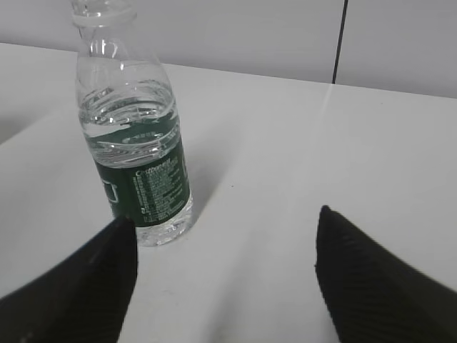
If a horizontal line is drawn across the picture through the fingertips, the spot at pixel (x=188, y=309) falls below it.
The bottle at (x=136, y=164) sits 10.4 centimetres from the gripper's fingertips.
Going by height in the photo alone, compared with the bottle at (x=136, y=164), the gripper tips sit lower.
